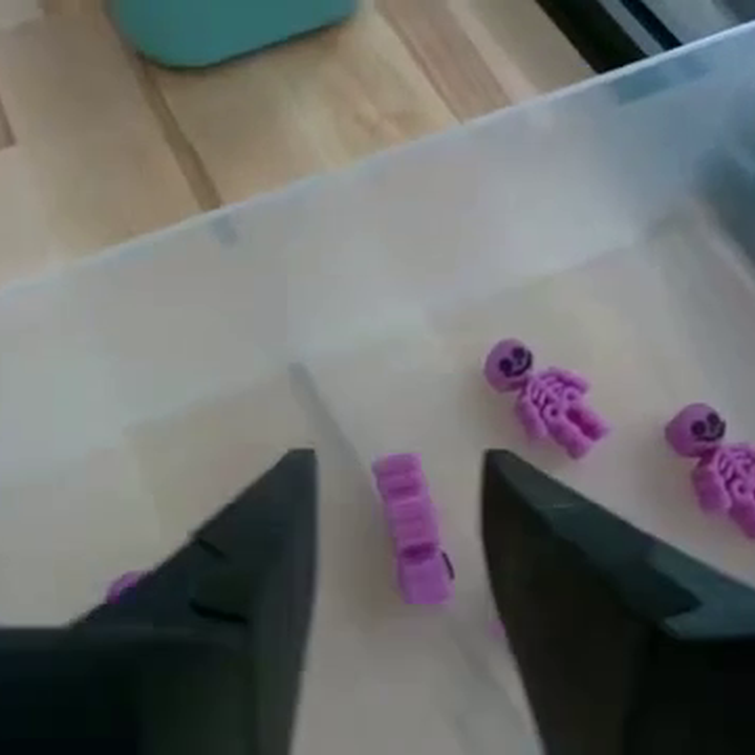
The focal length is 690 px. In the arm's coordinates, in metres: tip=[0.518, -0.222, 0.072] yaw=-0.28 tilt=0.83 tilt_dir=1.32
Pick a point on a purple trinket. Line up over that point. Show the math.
Purple trinket: at (410, 533)
Where the gripper would land: (399, 562)
Gap right in the picture ≈ 0.002 m
Gap up in the picture ≈ 0.006 m
Picture right, in the arm's axes = (cos(yaw), sin(yaw)) = (cos(-0.28), sin(-0.28)) = (0.961, -0.276)
Picture up, in the arm's axes = (-sin(yaw), cos(yaw)) = (0.276, 0.961)
Move = gap right × picture right + gap up × picture up = 0.002 × (0.961, -0.276) + 0.006 × (0.276, 0.961) = (0.004, 0.005) m
Goal = tip + move = (0.518, -0.222) + (0.004, 0.005) = (0.522, -0.217) m
Length of the move = √(0.004² + 0.005²) = 0.006 m
Lined up before the move (within 0.02 m)? 0.006 < 0.02, so yes
